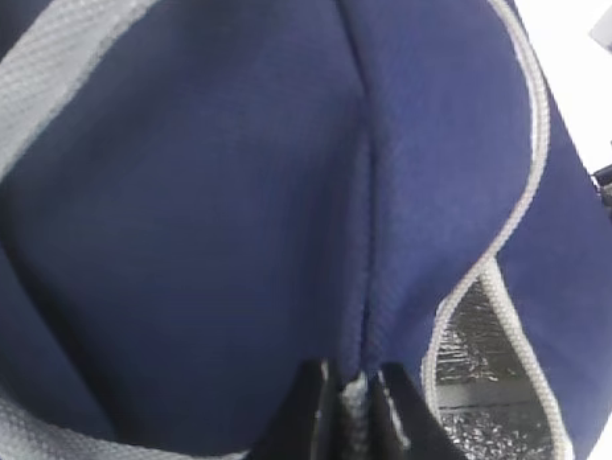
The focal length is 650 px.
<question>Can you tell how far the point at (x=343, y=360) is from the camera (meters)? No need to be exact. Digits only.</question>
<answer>0.11</answer>
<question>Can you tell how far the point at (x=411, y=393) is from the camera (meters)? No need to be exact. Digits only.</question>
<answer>0.10</answer>
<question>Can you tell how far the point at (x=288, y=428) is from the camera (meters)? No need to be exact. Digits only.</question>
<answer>0.09</answer>
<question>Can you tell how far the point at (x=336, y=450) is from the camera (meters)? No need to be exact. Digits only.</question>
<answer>0.10</answer>
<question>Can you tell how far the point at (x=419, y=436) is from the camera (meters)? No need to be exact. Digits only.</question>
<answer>0.09</answer>
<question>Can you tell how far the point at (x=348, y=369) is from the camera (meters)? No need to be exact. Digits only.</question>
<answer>0.11</answer>
